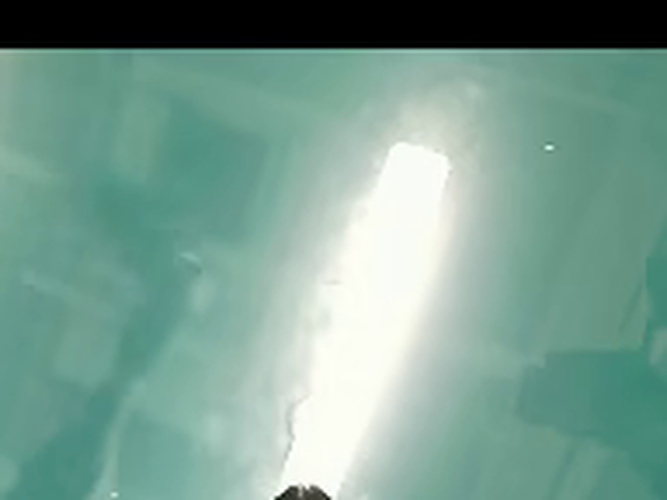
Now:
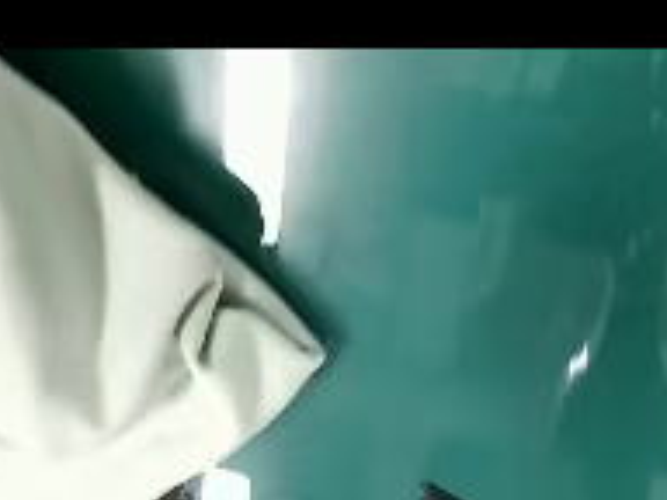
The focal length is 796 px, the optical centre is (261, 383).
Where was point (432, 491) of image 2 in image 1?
on the gripper
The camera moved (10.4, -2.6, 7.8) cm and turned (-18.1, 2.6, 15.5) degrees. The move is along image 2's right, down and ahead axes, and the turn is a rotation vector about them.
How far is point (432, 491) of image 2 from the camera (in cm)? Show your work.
Same point in image 1: it moves with the camera, so can't triangulate
Depth by eye ≈ 15.9 cm
